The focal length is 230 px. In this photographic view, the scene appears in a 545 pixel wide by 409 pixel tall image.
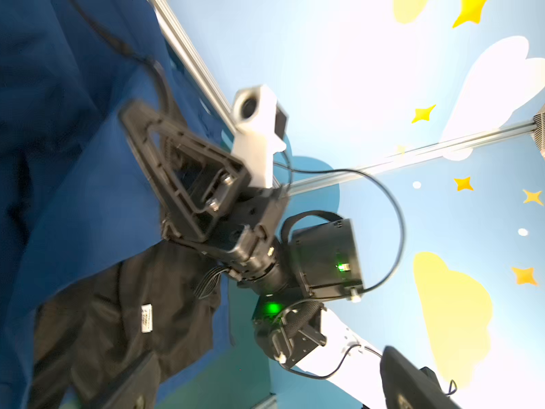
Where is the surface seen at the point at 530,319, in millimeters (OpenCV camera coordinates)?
(683, 284, 593)

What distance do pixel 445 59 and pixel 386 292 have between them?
616 mm

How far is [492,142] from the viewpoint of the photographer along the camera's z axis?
0.80m

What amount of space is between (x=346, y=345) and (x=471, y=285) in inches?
25.91

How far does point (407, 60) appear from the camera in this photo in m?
0.59

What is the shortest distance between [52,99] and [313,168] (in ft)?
2.67

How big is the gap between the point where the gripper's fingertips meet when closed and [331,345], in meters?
0.18

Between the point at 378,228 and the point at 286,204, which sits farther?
the point at 378,228

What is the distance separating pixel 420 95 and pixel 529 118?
1.354 ft

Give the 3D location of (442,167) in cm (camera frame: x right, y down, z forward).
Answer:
(59.7, -11.5, 83.0)

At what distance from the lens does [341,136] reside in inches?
31.35

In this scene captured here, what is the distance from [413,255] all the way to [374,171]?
32.5 centimetres

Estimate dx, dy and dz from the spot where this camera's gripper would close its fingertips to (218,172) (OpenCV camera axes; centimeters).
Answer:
(-3.4, -7.8, 6.8)

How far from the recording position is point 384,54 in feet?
1.88

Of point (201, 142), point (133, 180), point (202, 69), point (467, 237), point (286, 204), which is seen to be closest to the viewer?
point (133, 180)

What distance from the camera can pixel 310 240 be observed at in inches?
8.12

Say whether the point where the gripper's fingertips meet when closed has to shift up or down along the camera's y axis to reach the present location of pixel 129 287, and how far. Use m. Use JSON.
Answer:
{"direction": "down", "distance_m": 0.054}

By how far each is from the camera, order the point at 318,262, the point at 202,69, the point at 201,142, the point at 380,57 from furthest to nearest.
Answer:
1. the point at 380,57
2. the point at 202,69
3. the point at 318,262
4. the point at 201,142

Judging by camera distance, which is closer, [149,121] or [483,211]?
[149,121]

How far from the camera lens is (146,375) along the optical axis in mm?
70

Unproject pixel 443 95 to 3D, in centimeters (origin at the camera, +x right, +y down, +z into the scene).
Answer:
(48.0, -28.2, 68.1)

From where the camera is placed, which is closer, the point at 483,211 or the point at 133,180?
the point at 133,180

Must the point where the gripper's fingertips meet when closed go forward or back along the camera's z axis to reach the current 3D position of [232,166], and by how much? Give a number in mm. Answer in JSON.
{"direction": "forward", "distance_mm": 73}

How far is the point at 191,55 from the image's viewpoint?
0.49 metres

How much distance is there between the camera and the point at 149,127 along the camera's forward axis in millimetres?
124

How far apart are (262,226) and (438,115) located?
828mm

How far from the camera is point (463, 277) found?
0.68 m
